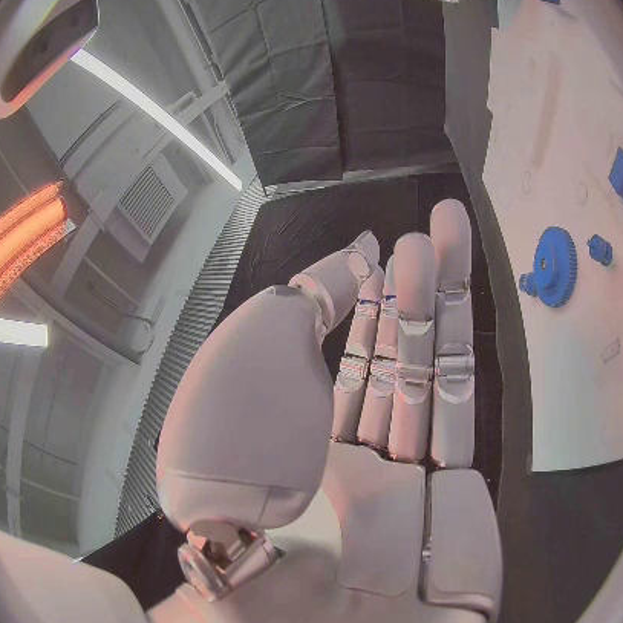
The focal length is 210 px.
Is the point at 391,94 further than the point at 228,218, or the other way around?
the point at 228,218

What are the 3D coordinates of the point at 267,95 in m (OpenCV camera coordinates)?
(-0.257, -0.986, 0.936)

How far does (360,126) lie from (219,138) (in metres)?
2.11

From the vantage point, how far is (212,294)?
1.33 meters

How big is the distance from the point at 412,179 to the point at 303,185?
2.214ft

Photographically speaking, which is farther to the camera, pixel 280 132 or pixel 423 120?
pixel 280 132

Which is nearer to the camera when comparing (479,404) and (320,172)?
(479,404)

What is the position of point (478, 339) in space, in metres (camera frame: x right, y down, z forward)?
(0.519, 0.064, 0.520)

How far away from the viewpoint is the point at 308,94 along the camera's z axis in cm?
87.2

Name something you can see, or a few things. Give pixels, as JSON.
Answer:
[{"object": "gear", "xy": [554, 267]}]

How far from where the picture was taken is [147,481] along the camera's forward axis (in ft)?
2.88

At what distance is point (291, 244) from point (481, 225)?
88.0 cm

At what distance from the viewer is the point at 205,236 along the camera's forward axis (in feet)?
5.31

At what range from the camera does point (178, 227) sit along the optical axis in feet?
5.34

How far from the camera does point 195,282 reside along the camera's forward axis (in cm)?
148.1

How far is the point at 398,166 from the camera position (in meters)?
0.97

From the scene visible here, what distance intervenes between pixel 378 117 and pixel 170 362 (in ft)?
5.71

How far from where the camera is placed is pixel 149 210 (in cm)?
133.6
